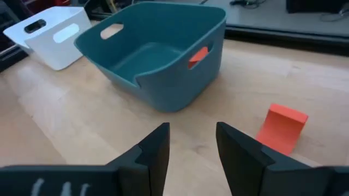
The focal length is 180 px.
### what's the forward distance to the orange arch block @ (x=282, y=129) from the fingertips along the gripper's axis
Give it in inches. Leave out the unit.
1.5

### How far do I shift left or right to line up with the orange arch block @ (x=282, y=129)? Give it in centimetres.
right 8.4

